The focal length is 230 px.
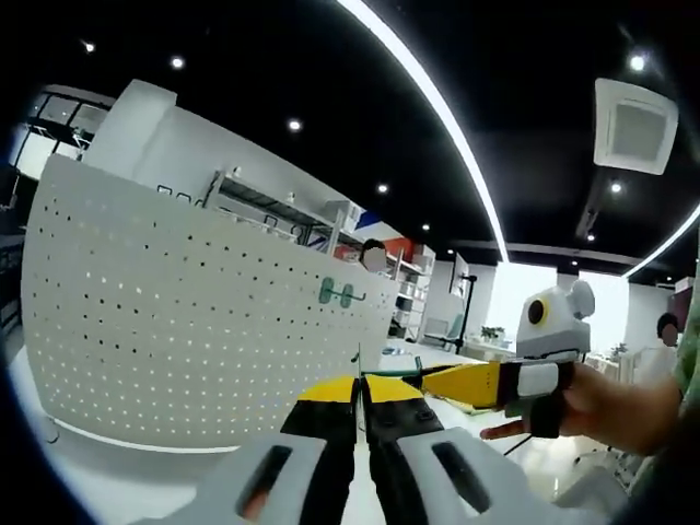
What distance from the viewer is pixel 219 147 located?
6.925 ft

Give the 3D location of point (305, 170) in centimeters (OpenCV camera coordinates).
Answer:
(-73.0, -143.3, 312.0)

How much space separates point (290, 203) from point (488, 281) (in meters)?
5.276

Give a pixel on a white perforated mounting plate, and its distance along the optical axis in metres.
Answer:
[164,317], 0.201 metres

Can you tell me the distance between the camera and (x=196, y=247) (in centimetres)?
22.8

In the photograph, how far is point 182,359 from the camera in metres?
0.216

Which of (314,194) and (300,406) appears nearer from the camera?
(300,406)

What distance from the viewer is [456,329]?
1999 mm

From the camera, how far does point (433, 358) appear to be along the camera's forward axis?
1474mm

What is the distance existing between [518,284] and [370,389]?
6258mm

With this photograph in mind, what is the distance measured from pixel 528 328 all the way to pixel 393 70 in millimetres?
2261

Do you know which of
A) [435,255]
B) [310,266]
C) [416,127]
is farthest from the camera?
[435,255]

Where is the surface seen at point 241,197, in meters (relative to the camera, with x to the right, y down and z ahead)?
(-1.302, -0.804, 2.318)

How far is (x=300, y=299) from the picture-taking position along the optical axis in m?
0.348

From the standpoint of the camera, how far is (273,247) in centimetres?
30.7

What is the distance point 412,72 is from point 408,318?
167.07 inches

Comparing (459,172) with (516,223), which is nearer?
(459,172)

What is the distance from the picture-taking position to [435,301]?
5.808 meters
